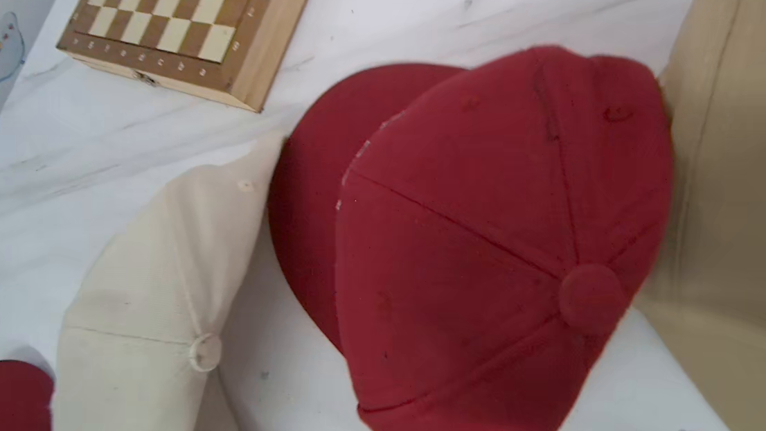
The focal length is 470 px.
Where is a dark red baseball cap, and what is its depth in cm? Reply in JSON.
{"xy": [489, 237], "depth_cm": 12.8}
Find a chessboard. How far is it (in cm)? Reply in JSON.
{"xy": [193, 0], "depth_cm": 34.2}
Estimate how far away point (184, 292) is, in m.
0.196
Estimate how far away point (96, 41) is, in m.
0.384
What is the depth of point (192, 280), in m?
0.200
